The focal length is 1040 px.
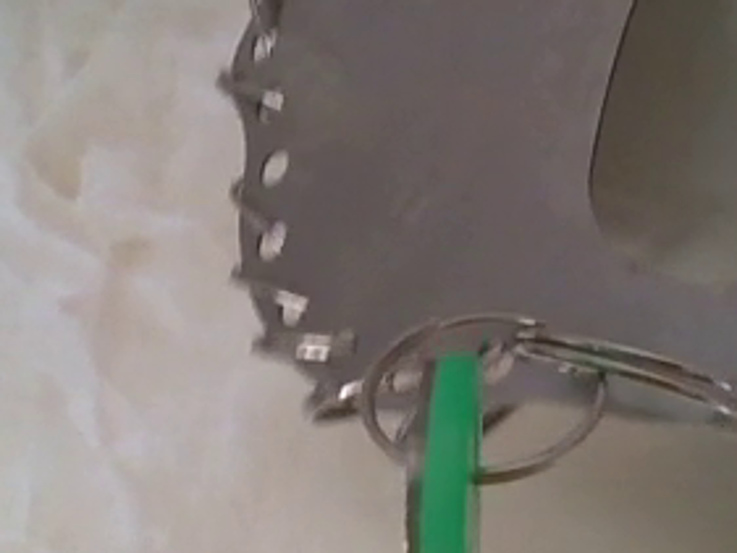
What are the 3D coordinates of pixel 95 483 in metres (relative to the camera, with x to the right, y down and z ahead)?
(-0.042, 0.032, 0.163)

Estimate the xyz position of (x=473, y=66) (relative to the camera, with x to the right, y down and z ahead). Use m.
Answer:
(0.014, -0.028, 0.138)

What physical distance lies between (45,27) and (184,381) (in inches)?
2.64

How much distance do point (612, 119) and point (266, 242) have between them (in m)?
0.05

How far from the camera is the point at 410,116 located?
5.55 inches

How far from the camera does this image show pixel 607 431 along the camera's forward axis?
12.9cm

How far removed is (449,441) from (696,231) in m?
0.07

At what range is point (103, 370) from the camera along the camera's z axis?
16.4cm

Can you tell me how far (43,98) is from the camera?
6.94 inches

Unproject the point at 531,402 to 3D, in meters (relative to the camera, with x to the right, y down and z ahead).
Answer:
(0.021, 0.016, 0.129)

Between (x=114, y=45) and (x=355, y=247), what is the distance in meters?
0.06

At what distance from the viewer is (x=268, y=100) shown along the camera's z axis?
15.2 cm

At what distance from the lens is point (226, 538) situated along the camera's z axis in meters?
0.15

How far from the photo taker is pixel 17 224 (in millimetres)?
176

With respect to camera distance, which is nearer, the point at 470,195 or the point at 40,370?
the point at 470,195

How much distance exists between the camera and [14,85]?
180 millimetres

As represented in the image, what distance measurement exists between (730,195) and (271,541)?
7.9 cm

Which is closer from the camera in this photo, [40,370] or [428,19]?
[428,19]

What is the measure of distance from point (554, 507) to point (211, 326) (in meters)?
0.06

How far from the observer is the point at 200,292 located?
0.16 meters
